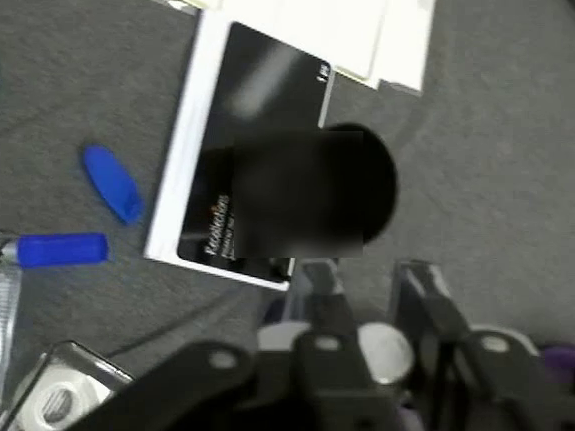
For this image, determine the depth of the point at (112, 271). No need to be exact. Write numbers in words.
fifty-two centimetres
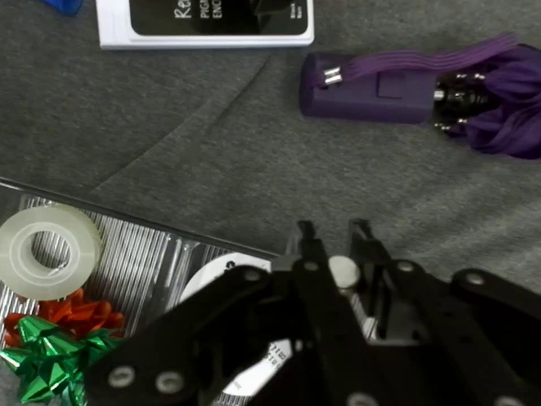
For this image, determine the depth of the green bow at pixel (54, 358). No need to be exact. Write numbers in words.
twenty centimetres
